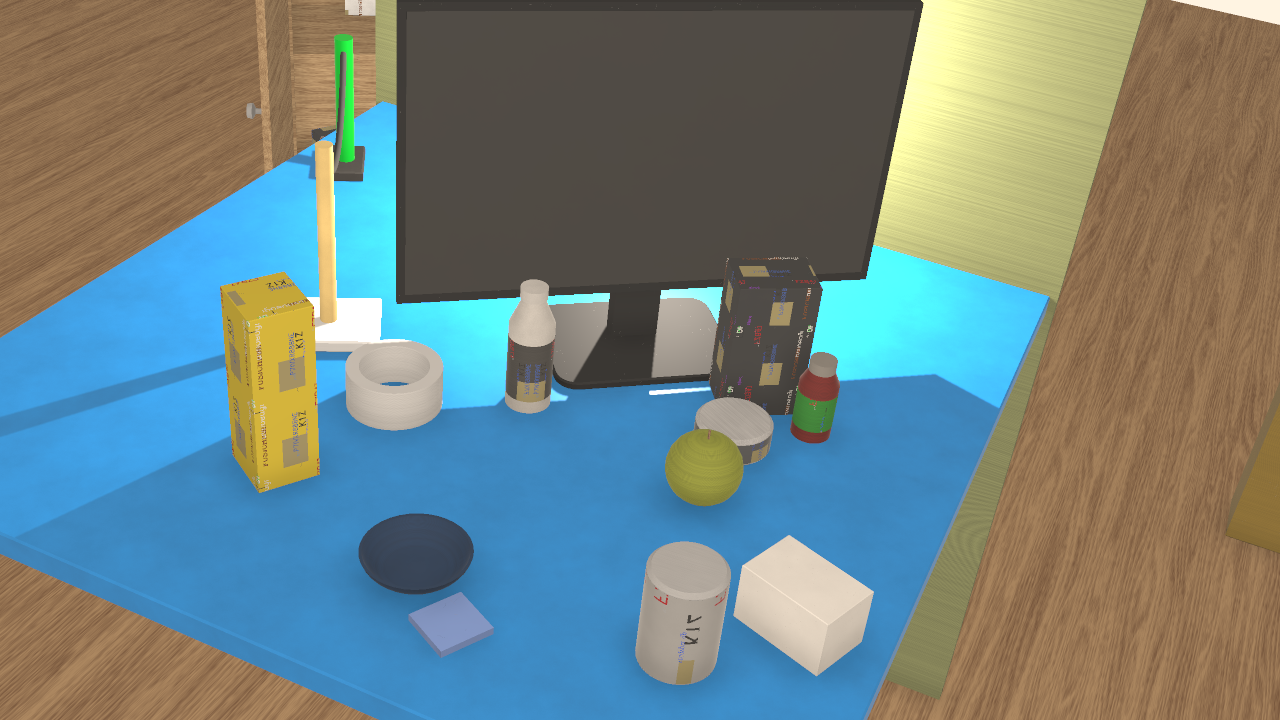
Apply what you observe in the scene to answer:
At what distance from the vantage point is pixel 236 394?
4.748 ft

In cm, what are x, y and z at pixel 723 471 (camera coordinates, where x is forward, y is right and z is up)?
(147.6, 8.4, -11.2)

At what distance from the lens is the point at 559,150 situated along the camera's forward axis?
1581mm

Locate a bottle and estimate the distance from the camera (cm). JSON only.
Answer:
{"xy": [816, 399], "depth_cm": 159.4}

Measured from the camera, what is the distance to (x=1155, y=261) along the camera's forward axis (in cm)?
367.9

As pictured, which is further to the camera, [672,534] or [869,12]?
[869,12]

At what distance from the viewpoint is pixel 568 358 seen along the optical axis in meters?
1.702

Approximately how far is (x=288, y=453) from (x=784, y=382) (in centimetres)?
54.3

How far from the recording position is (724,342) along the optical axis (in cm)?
163.0

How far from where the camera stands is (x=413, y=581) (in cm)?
138.0

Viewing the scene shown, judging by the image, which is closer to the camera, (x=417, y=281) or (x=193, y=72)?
(x=417, y=281)

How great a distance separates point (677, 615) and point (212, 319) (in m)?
0.750

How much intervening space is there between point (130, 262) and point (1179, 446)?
83.99 inches

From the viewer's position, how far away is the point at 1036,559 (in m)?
2.678

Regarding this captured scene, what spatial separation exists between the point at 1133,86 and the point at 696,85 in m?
3.453

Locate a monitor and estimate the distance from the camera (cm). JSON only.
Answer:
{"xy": [639, 158], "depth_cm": 161.1}

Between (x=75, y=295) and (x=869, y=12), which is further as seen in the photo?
(x=75, y=295)

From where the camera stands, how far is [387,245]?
1.895 meters

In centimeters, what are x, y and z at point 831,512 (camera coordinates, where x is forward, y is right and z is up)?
(153.0, 19.9, -15.8)
